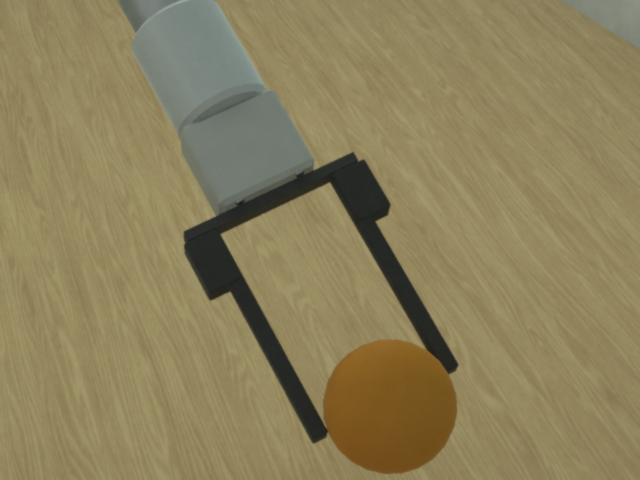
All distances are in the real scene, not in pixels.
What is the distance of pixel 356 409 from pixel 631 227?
239.7 cm

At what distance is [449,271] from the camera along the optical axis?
2.877m

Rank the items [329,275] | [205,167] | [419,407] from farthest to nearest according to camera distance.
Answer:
[329,275] → [205,167] → [419,407]

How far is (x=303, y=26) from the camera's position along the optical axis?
12.605ft

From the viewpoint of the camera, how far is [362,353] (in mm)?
744

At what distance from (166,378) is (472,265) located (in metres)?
0.665

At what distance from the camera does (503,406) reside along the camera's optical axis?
8.283ft

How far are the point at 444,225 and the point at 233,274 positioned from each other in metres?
2.268

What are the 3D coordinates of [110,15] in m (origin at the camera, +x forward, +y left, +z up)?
(3.849, 0.519, 0.556)

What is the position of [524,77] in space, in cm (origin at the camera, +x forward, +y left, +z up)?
(363.7, -47.9, 38.1)

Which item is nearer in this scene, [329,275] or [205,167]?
[205,167]

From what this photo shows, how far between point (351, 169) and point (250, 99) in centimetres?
6.3

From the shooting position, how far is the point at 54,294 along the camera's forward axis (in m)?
2.753

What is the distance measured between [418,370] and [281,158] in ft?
0.440

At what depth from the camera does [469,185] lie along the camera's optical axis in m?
3.169

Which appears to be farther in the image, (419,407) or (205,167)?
(205,167)

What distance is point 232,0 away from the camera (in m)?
3.967

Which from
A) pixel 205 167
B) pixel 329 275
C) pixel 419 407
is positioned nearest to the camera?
pixel 419 407

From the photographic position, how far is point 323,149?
10.754 ft

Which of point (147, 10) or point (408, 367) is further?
point (147, 10)

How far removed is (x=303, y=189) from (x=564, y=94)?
2.843 meters

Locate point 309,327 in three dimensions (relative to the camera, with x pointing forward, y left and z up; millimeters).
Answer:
(2698, 18, -152)

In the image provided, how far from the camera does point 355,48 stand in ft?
12.269
